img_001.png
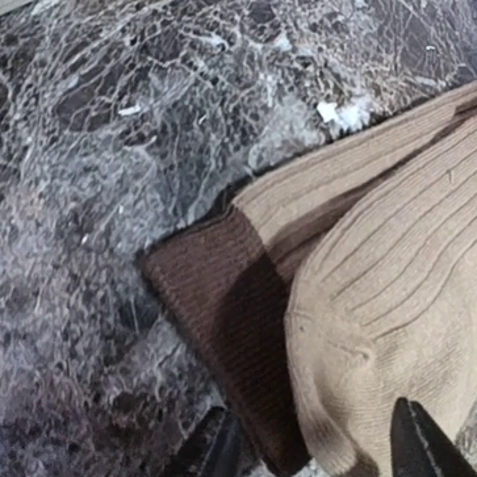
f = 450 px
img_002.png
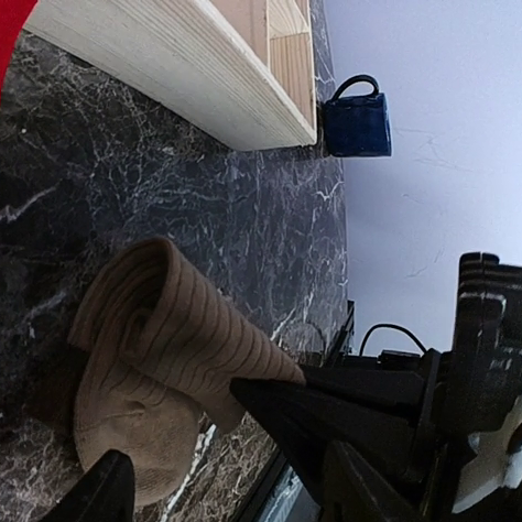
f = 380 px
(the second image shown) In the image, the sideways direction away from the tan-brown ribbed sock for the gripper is right.
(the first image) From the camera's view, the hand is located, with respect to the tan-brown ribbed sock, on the left.
